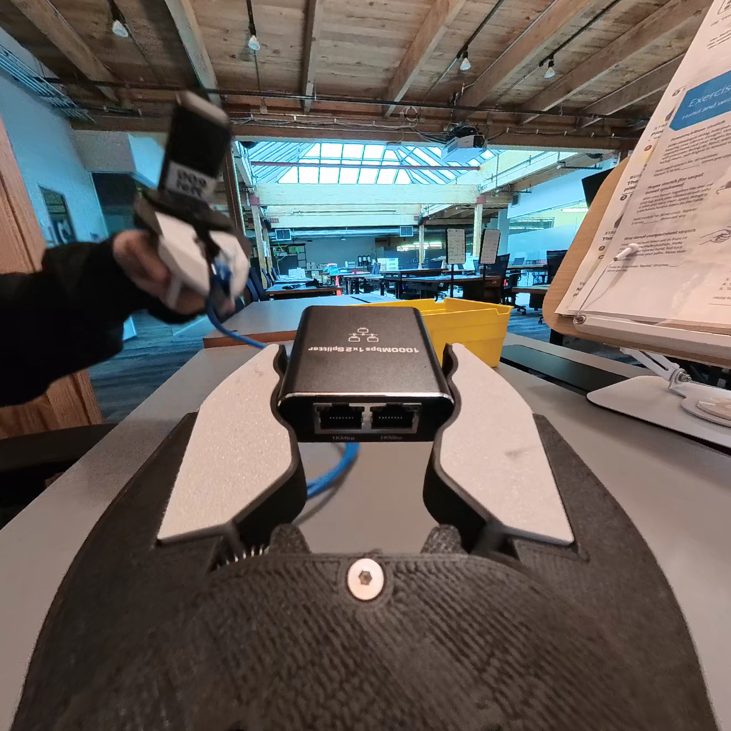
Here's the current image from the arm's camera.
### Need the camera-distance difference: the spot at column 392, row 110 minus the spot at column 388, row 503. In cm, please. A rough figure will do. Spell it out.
Four hundred forty-two centimetres

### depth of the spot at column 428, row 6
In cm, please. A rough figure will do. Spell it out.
Three hundred sixteen centimetres

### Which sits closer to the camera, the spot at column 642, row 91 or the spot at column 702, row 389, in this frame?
The spot at column 702, row 389

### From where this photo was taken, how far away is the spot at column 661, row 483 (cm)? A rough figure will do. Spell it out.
Twenty-four centimetres

